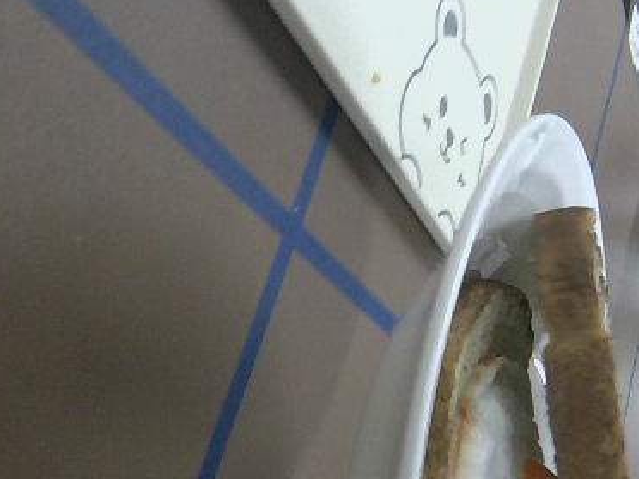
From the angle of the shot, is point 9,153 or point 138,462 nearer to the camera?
point 9,153

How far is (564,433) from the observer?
0.191 meters

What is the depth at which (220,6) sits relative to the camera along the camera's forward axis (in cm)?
25.2

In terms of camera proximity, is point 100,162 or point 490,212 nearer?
point 490,212

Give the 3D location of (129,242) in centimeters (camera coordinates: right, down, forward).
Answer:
(-5.4, 0.1, 22.8)

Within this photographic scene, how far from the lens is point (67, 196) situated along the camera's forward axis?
0.208m

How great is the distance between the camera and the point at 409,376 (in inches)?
5.95

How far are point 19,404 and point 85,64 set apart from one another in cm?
8.9

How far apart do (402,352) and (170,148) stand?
0.112 m

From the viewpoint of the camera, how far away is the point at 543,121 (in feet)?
0.672

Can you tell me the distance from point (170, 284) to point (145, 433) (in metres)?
0.046

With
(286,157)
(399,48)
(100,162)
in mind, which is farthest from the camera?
(399,48)

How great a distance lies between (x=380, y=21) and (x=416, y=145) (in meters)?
0.066

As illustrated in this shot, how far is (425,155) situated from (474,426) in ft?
0.739

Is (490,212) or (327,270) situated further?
(327,270)

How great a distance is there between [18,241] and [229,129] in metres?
0.088

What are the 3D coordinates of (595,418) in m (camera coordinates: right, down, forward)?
(0.066, 0.043, 0.190)

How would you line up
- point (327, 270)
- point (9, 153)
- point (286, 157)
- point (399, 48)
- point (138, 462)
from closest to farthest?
point (9, 153)
point (138, 462)
point (286, 157)
point (327, 270)
point (399, 48)

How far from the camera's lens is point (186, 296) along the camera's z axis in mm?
252

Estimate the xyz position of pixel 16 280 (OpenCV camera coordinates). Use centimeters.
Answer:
(-7.5, 1.0, 19.6)

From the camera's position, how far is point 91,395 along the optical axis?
0.221 metres

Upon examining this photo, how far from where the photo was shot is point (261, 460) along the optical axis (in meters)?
0.297

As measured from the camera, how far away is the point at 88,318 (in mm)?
217
